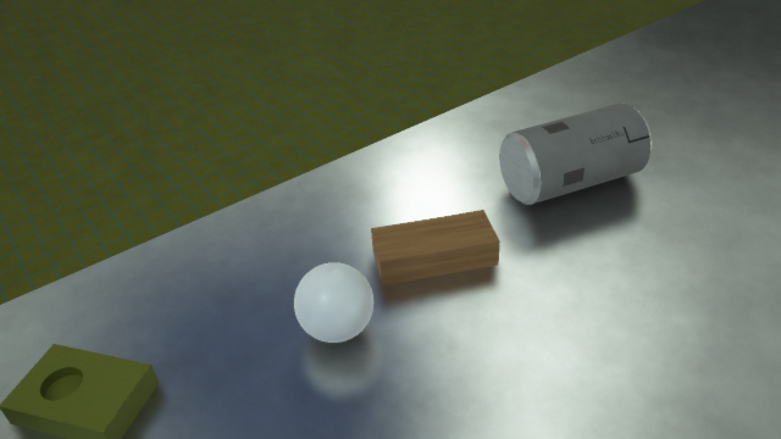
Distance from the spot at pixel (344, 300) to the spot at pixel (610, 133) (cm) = 28.6
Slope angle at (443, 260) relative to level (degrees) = 90
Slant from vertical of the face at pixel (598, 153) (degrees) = 29
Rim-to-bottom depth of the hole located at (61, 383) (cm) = 0.8
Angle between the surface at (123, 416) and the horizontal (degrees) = 89
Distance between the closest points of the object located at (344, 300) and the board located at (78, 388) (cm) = 10.2
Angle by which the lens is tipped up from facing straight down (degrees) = 52
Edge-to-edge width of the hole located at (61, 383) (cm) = 2.7
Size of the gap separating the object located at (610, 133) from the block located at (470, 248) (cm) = 4.7
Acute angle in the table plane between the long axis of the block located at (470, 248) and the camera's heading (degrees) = 81
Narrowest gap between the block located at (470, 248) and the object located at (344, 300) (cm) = 2.7
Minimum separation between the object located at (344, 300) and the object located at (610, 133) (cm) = 17.5
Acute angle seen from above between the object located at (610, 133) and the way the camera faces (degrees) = 71
